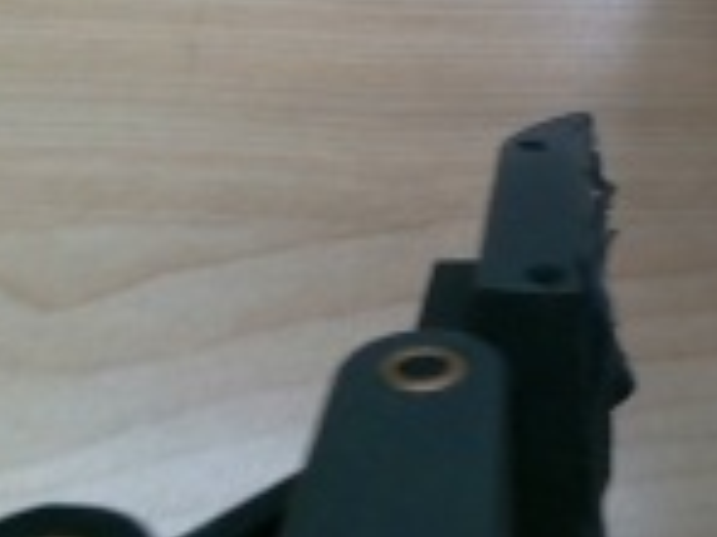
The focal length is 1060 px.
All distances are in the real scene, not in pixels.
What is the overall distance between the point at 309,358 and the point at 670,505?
0.058 meters

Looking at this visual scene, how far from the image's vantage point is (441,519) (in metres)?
0.062

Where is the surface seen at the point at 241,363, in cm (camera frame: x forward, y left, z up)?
(16.8, 1.6, -1.4)

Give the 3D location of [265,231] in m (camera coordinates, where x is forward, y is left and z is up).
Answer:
(0.180, 0.014, 0.006)

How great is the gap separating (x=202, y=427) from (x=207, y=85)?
0.065 meters

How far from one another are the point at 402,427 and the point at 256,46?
14.2cm

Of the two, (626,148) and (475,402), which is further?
(626,148)

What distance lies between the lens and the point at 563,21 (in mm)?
201

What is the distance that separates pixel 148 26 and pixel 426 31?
5.1 cm

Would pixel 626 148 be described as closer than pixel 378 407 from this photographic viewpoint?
No

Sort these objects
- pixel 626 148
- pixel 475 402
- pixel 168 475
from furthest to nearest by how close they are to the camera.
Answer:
1. pixel 626 148
2. pixel 168 475
3. pixel 475 402

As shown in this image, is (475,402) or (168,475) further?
(168,475)

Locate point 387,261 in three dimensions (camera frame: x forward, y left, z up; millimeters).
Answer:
(176, -5, 1)

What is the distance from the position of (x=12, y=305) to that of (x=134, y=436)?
0.030 meters

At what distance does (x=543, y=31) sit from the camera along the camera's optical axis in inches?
7.87

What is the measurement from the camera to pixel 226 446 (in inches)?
6.35

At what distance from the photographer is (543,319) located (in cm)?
7.9

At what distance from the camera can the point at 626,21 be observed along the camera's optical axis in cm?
20.1

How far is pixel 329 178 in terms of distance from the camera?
7.27 inches

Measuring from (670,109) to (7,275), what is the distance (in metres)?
0.115

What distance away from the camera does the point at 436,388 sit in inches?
2.92

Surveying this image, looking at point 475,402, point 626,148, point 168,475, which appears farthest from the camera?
point 626,148

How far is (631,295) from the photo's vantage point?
16.9cm
